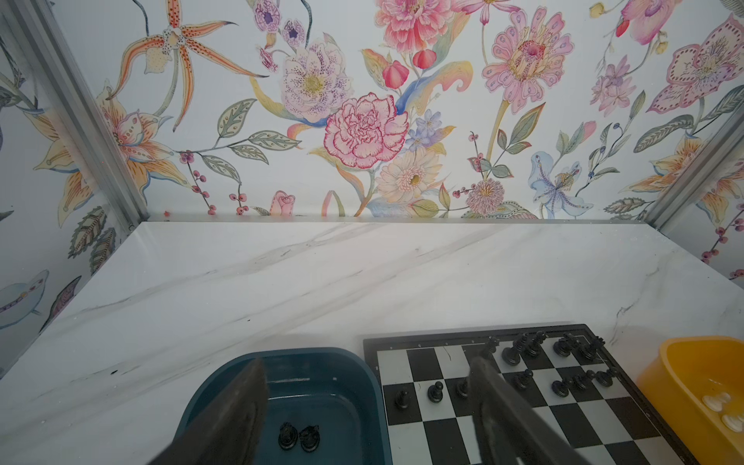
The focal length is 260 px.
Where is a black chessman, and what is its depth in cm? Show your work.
Location: (510, 354)
Edge pixels: (506, 361), (527, 340)
Span in the image = √((527 − 506)² + (361 − 340)²) = 30 px
True span ≈ 3.4 cm
Depth = focal length × true span / span in the image = 260 × 3.4 / 30 = 29.5 cm
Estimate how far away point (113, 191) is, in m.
0.465
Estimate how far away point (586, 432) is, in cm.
26.6
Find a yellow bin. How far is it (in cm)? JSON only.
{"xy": [672, 381], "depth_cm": 27.2}
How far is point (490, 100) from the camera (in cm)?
48.7
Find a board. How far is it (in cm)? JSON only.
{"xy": [608, 422], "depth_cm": 27.6}
